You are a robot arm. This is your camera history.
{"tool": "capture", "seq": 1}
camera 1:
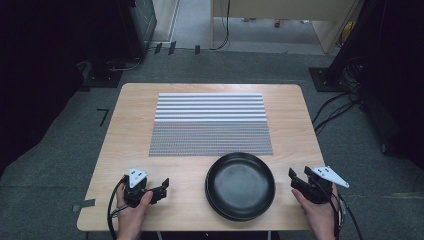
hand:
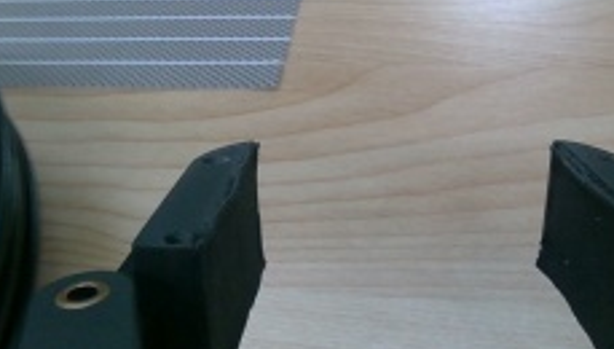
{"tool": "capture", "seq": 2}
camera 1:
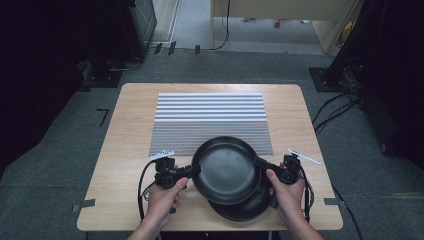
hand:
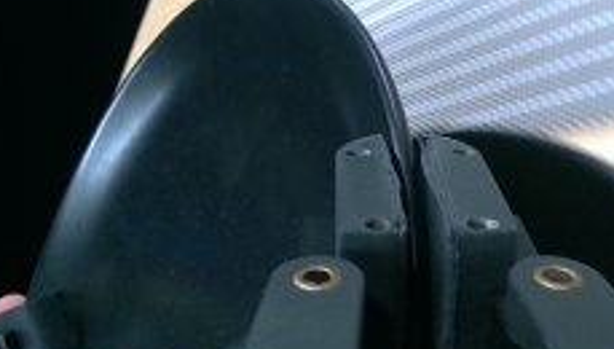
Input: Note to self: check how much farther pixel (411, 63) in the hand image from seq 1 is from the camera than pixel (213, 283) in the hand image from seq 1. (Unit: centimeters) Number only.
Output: 12.6
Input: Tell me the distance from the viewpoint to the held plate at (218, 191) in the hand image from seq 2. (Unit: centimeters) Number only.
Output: 18.9
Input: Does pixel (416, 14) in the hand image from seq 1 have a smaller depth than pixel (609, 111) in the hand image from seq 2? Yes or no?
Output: no
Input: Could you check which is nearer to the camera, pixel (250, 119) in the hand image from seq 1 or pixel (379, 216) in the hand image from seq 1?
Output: pixel (379, 216) in the hand image from seq 1
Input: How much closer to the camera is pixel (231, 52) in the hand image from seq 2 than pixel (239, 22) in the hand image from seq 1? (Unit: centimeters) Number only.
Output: 4.1
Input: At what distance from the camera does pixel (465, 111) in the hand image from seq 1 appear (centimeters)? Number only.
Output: 18.5
